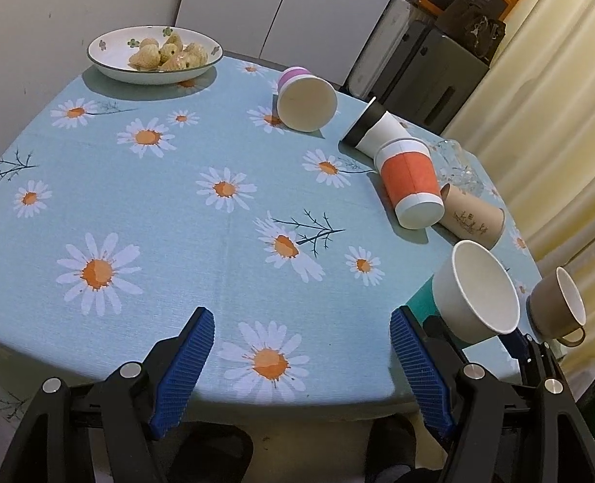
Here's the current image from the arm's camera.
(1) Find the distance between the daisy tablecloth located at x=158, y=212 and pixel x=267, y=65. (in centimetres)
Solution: 151.6
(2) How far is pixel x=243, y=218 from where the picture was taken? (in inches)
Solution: 9.9
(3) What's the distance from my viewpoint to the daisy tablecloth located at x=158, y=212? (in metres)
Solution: 0.222
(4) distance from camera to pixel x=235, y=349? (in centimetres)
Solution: 18.4
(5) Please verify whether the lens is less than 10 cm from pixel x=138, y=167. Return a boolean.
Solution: False
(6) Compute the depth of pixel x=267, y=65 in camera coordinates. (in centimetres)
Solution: 141.8
